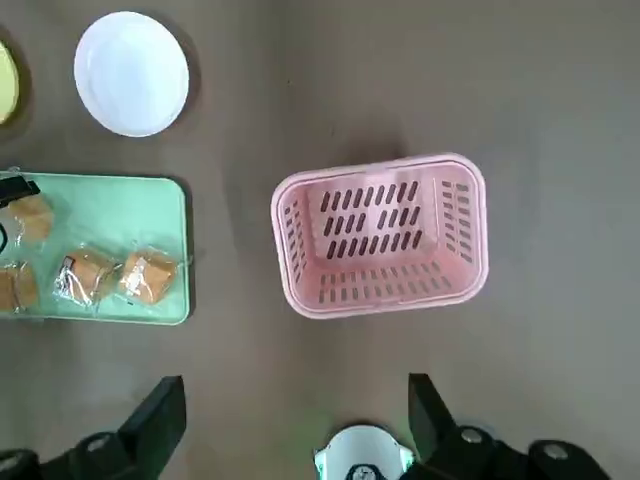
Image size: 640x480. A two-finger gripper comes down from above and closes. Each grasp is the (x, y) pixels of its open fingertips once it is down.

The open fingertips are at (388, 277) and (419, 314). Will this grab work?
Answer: Yes

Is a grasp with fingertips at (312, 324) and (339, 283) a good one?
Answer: Yes

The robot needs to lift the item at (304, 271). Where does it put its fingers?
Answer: [[387, 153], [389, 177]]

